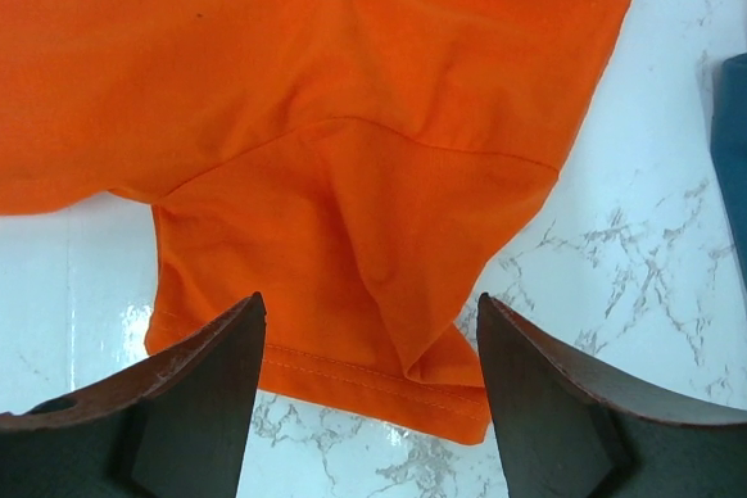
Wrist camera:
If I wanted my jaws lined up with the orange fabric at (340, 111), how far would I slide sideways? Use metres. 0.013 m to the left.
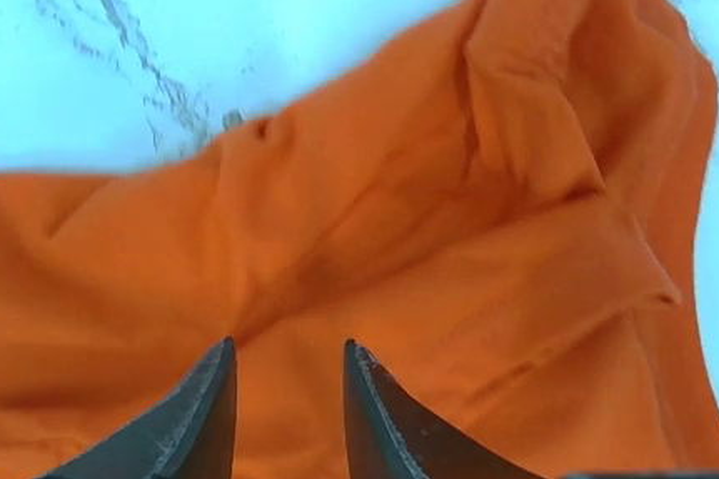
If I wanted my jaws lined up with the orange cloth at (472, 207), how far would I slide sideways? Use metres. 0.059 m to the right.
